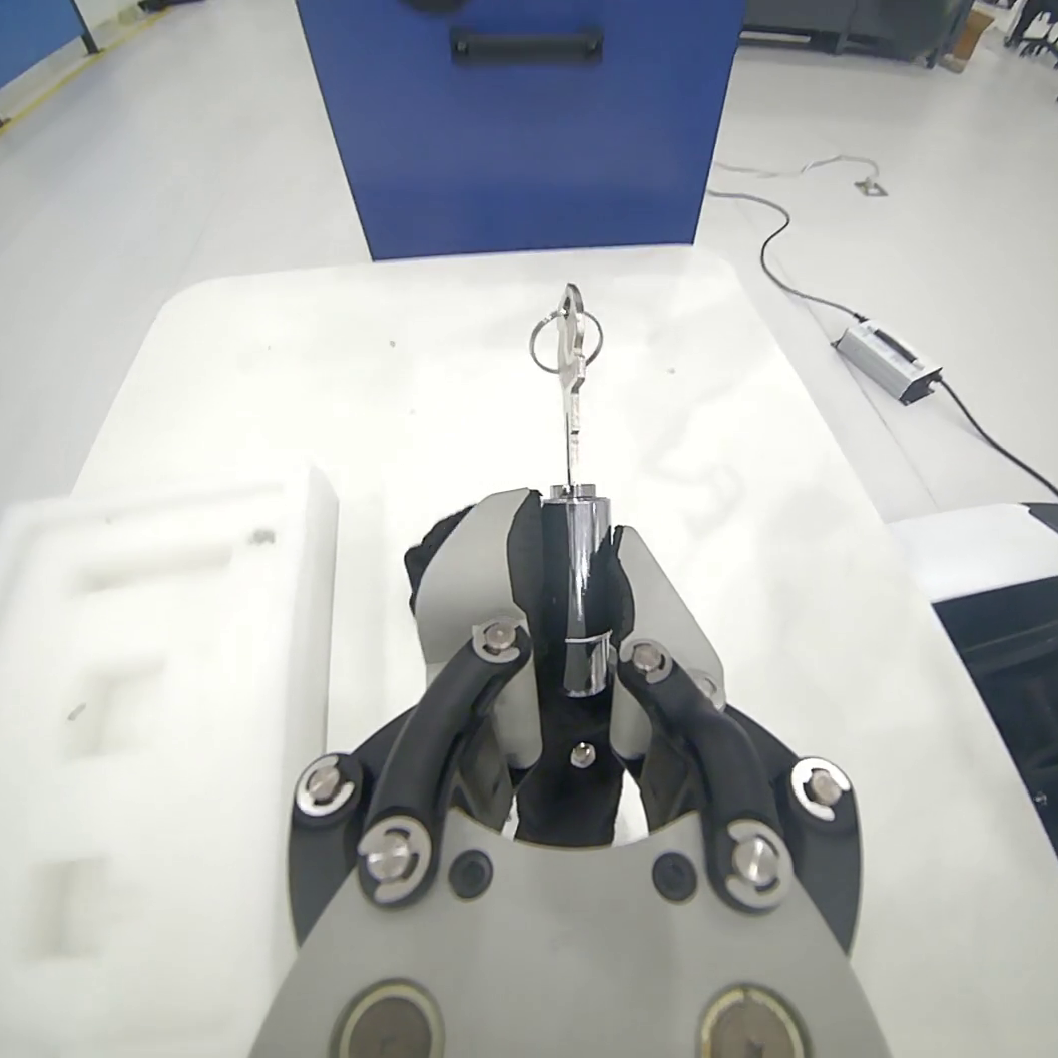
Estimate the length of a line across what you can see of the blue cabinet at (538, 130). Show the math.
Actual size ≈ 40.1 cm
Opposite edges: (332, 130), (717, 130)
Size in pixels = 717 − 332 = 385 px
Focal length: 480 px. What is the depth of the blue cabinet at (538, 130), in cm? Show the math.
Depth = focal length × actual size ÷ size in pixels = 480 × 40.1 ÷ 385 = 50.0 cm
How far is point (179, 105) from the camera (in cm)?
233.8
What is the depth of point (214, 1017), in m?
0.163
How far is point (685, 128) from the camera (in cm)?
48.7
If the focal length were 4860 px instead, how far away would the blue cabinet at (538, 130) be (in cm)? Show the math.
Depth = focal length × actual size ÷ size in pixels = 4860 × 40.1 ÷ 385 = 506.2 cm
